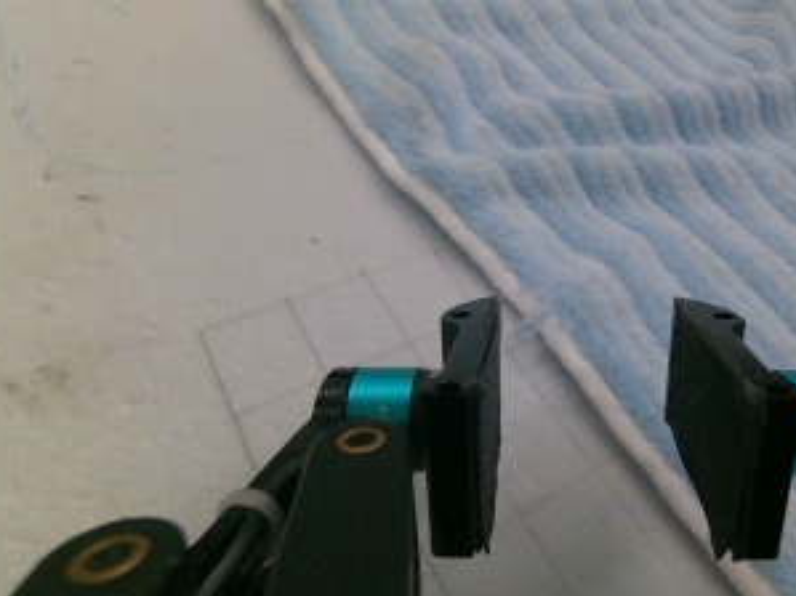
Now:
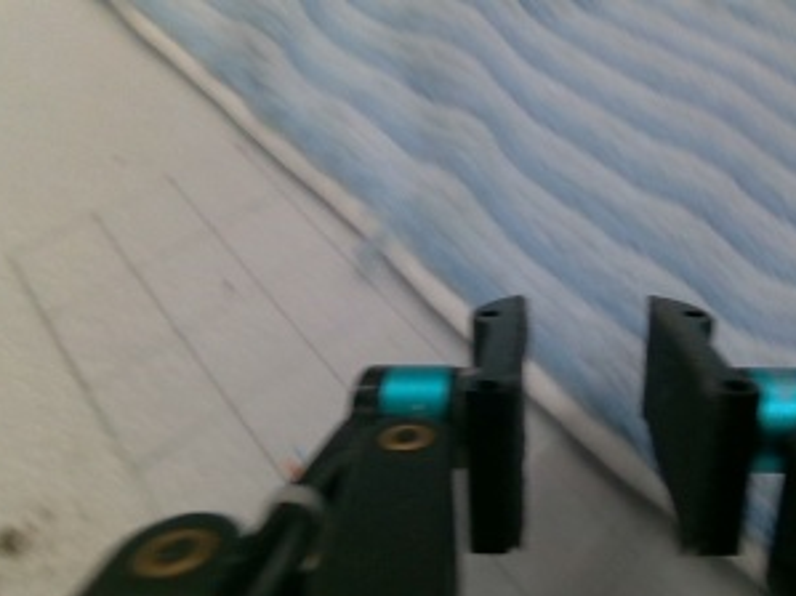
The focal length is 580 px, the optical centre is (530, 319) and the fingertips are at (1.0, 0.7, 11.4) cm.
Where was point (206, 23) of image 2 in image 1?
[372, 80]
